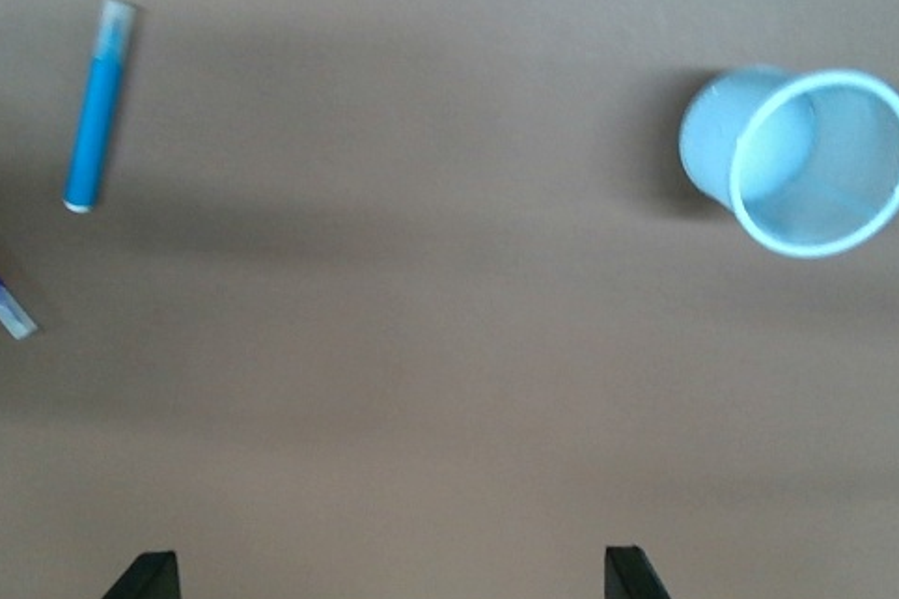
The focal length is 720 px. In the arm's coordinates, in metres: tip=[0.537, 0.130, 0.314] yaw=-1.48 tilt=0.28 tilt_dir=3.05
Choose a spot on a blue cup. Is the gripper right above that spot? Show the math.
Blue cup: pixel (806, 155)
Where the gripper would land: (444, 199)
Error right in the image ≈ 0.221 m
Error up in the image ≈ 0.029 m
Image right, in the arm's axes = (cos(yaw), sin(yaw)) = (cos(-1.48), sin(-1.48)) = (0.091, -0.996)
Image up, in the arm's axes = (-sin(yaw), cos(yaw)) = (0.996, 0.091)
Move = error right × image right + error up × image up = 0.221 × (0.091, -0.996) + 0.029 × (0.996, 0.091) = (0.049, -0.217) m
Target = tip + move = (0.537, 0.130) + (0.049, -0.217) = (0.586, -0.087) m
Length of the move = √(0.049² + (-0.217)²) = 0.222 m
Lined up (within 0.02 m)? 0.222 ≥ 0.02, so no
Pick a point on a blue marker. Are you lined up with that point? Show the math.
Blue marker: pixel (107, 66)
Where the gripper would land: (444, 199)
Error right in the image ≈ -0.198 m
Error up in the image ≈ 0.083 m
Image right, in the arm's axes = (cos(yaw), sin(yaw)) = (cos(-1.48), sin(-1.48)) = (0.091, -0.996)
Image up, in the arm's axes = (-sin(yaw), cos(yaw)) = (0.996, 0.091)
Move = error right × image right + error up × image up = -0.198 × (0.091, -0.996) + 0.083 × (0.996, 0.091) = (0.065, 0.205) m
Target = tip + move = (0.537, 0.130) + (0.065, 0.205) = (0.602, 0.335) m
Length of the move = √(0.065² + 0.205²) = 0.215 m
Lined up (within 0.02 m)? 0.215 ≥ 0.02, so no
